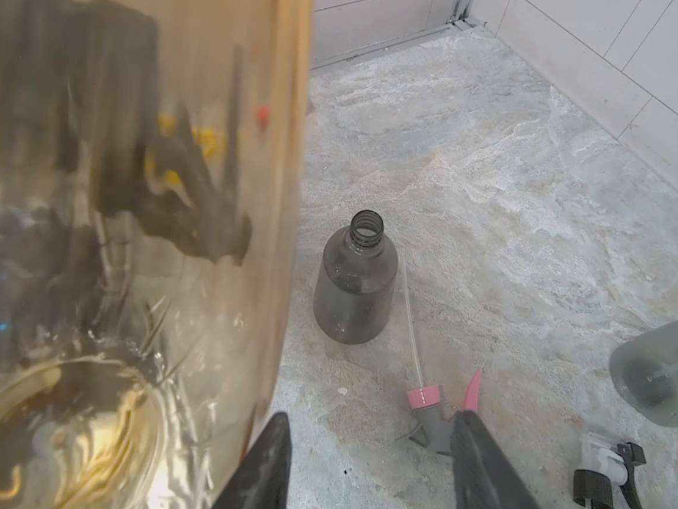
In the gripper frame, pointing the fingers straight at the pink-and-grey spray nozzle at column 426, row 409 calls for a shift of 50 mm to the right and 242 mm down.
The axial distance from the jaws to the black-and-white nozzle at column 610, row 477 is 168 mm.
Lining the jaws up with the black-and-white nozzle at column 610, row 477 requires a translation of 226 mm to the right and 297 mm down.
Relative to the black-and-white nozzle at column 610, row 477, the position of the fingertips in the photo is higher.
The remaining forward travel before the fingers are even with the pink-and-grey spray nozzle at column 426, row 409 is 192 mm.
